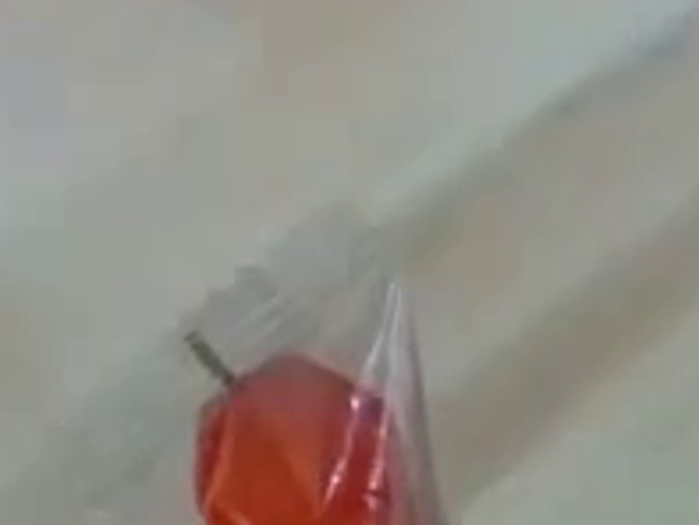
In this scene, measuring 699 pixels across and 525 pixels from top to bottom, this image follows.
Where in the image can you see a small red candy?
[306, 466]

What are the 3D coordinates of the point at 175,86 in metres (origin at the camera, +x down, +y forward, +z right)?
(-0.036, 0.245, -0.037)

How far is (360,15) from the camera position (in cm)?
26.4

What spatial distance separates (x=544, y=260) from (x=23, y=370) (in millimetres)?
131

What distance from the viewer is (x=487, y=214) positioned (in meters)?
0.28

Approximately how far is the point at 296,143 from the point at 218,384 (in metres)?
0.06

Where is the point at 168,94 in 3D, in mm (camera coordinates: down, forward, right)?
(-35, 245, -38)

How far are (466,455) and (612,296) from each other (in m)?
0.06

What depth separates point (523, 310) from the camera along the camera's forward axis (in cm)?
29.1

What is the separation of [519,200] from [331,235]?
0.167 feet

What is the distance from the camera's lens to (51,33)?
23.3 centimetres

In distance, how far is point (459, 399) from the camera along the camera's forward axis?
0.934ft

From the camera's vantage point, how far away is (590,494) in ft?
1.00

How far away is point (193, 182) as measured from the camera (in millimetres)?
249

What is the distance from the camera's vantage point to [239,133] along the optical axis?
25.3 centimetres
